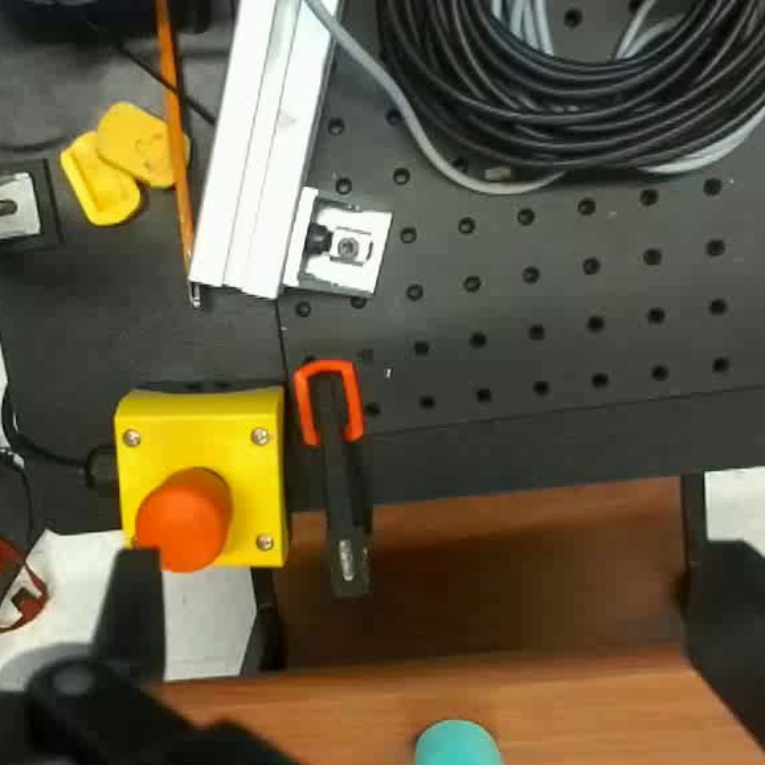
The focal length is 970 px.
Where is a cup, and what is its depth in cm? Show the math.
Location: (458, 763)
Edges: (414, 760), (502, 758)
Span in the image = sqrt((502 - 414)**2 + (760 - 758)**2) = 88 px
Actual span ~ 3.9 cm
Distance = focal length * actual span / span in the image = 970 * 3.9 / 88 = 43.0 cm
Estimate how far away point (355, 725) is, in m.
0.469
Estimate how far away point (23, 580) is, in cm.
135.2
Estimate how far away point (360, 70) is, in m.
0.418
